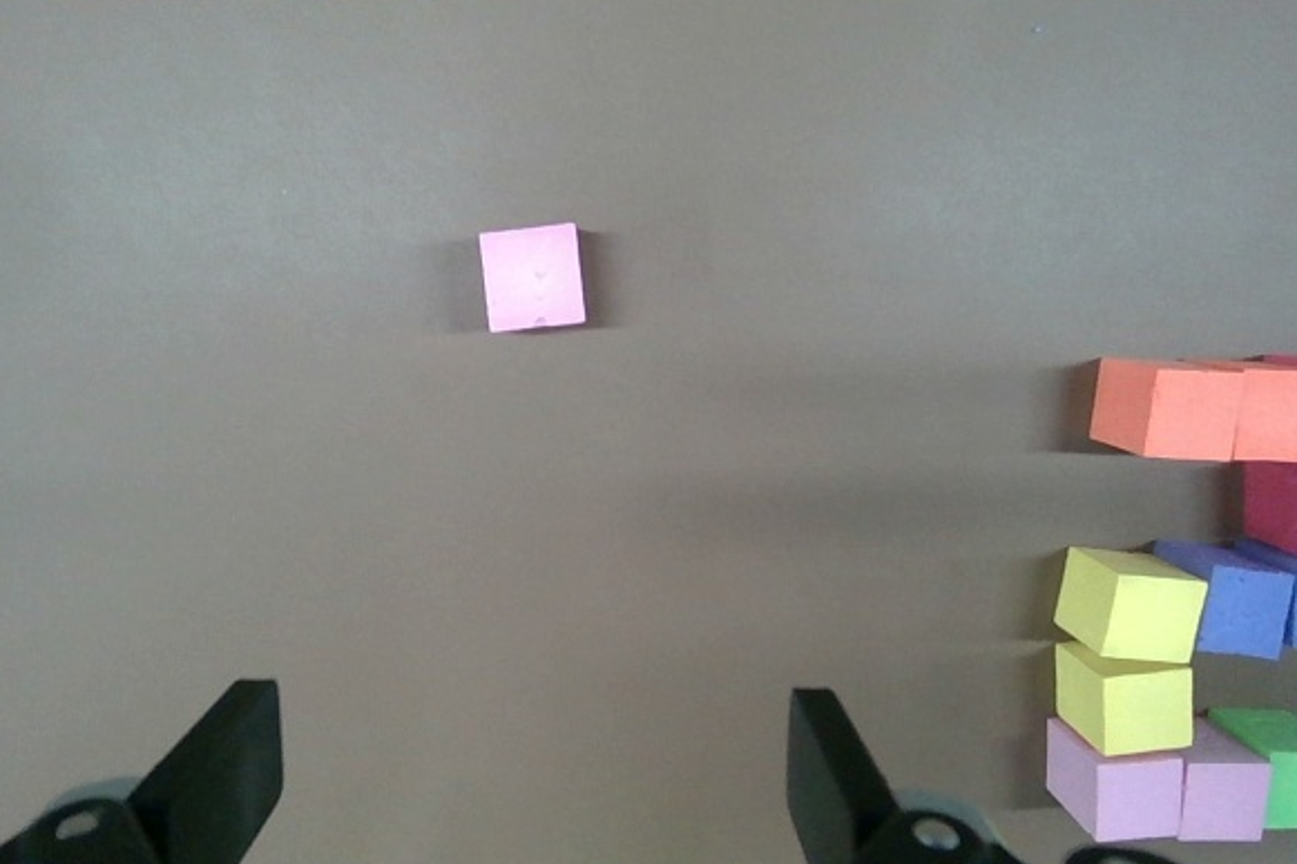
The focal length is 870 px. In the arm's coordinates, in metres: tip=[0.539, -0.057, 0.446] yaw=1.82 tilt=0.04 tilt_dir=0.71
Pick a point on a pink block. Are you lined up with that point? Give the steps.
Pink block: at (530, 264)
Spot straight below the gripper: (564, 417)
Error right in the picture: about -0.018 m
Error up in the picture: about 0.105 m
Picture right, in the arm's axes = (cos(yaw), sin(yaw)) = (cos(1.82), sin(1.82)) = (-0.247, 0.969)
Picture up, in the arm's axes = (-sin(yaw), cos(yaw)) = (-0.969, -0.247)
Move = error right * picture right + error up * picture up = -0.018 * (-0.247, 0.969) + 0.105 * (-0.969, -0.247) = (-0.097, -0.043) m
New position = tip + move = (0.539, -0.057) + (-0.097, -0.043) = (0.442, -0.100) m
Distance to move = sqrt((-0.097)^2 + (-0.043)^2) = 0.106 m
Lined up (within 0.02 m)? 0.106 >= 0.02, so no
